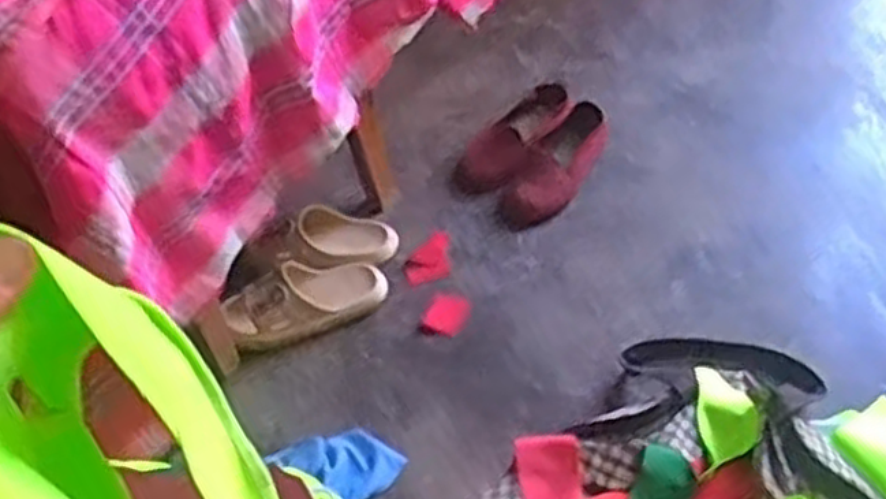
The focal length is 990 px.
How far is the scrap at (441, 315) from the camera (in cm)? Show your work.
Edge pixels: (422, 315), (469, 315)
True span across the line of sight ≈ 6.0 cm
Apparent span = 469 - 422 = 47 px
Distance from the camera = focal length × true span / apparent span = 990 × 6.0 / 47 = 126.4 cm
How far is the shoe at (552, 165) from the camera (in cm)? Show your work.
Edge pixels: (601, 109), (513, 230)
True span across the line of sight ≈ 21.2 cm
Apparent span = √((601 - 513)² + (230 - 109)²) = 150 px
Distance from the camera = focal length × true span / apparent span = 990 × 21.2 / 150 = 139.9 cm
